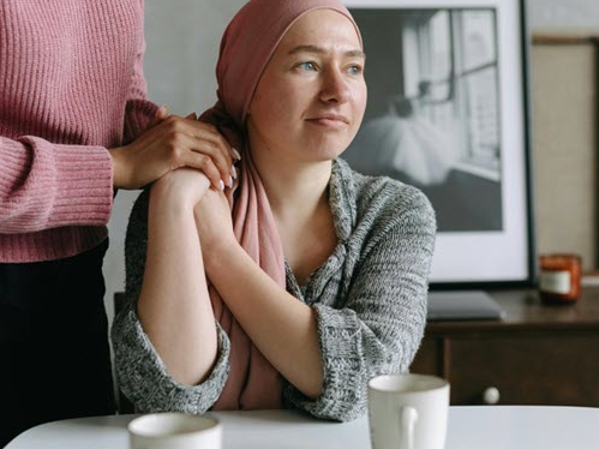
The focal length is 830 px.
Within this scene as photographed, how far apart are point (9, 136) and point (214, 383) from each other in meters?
0.41

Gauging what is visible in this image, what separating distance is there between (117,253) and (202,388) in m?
1.13

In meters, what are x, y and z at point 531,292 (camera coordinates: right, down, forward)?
(0.57, 0.17, 2.02)

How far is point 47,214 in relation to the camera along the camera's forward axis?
3.27ft

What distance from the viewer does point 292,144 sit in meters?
1.12

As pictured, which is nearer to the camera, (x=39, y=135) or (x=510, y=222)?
(x=39, y=135)

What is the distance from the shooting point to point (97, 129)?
116 cm

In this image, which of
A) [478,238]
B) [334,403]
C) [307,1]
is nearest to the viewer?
[334,403]

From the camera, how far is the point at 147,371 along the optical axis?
97cm

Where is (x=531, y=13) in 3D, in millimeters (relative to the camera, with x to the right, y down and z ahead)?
(595, -542, 2110)

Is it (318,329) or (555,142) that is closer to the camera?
(318,329)

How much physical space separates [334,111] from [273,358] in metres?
0.33

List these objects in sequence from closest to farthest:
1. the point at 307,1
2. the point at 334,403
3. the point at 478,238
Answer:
the point at 334,403, the point at 307,1, the point at 478,238

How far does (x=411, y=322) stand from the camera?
3.45 ft

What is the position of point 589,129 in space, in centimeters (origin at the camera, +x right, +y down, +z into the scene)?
(75, -25, 211)

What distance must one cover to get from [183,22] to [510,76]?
0.82 metres

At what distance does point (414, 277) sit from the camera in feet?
3.59

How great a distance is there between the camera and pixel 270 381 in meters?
1.05

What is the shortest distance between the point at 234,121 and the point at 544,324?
84 centimetres

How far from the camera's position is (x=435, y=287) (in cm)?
203

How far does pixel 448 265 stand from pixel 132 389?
121 cm

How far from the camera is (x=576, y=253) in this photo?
2.14m

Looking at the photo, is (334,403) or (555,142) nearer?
(334,403)
